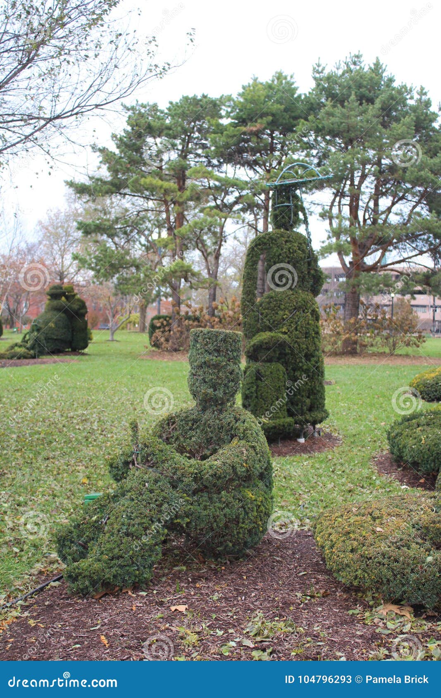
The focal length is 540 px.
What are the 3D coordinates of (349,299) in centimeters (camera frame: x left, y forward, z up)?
(-519, 2175, 199)

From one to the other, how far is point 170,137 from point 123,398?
13.6m

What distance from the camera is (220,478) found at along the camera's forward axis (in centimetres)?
369

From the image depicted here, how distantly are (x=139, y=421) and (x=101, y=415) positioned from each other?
0.90 m

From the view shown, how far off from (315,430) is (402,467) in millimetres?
1609

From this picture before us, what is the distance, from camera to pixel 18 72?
7.21 meters

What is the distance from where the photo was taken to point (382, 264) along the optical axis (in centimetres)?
2169

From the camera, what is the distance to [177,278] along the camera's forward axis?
70.6 ft

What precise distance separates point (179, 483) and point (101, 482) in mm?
2939

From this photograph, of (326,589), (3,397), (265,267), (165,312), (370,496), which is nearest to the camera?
(326,589)

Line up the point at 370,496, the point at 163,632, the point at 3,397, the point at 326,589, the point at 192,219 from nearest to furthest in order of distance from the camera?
1. the point at 163,632
2. the point at 326,589
3. the point at 370,496
4. the point at 3,397
5. the point at 192,219

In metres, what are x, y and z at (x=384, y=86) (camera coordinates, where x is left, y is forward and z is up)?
(-6.34, 20.88, 10.18)

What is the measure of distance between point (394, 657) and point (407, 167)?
62.6 feet

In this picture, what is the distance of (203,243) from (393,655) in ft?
68.2

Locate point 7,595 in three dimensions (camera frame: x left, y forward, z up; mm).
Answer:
(1413, 3576, -1637)

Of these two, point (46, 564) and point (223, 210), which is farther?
point (223, 210)

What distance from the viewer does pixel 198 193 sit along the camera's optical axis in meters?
21.6

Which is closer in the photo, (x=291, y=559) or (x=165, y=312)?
(x=291, y=559)

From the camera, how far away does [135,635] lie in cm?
285

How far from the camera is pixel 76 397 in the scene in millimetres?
12000

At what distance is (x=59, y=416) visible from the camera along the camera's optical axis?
10.0 meters

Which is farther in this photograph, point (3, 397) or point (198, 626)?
point (3, 397)

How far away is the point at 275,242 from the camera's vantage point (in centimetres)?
755
